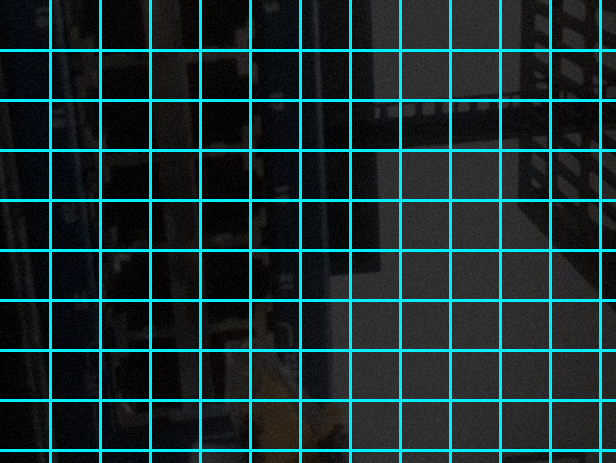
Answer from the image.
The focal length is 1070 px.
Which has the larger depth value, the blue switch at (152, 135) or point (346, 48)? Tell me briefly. It's point (346, 48).
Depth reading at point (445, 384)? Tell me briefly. About 10.0 feet from the camera.
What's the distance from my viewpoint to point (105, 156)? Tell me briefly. About 0.5 feet from the camera.
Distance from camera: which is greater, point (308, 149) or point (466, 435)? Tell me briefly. The farther one is point (466, 435).
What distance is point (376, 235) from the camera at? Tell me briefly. About 9.5 feet.
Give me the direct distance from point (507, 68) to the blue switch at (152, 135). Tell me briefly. My estimate is 9.4 feet.
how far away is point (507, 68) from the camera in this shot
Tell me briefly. I'd say 9.6 feet.
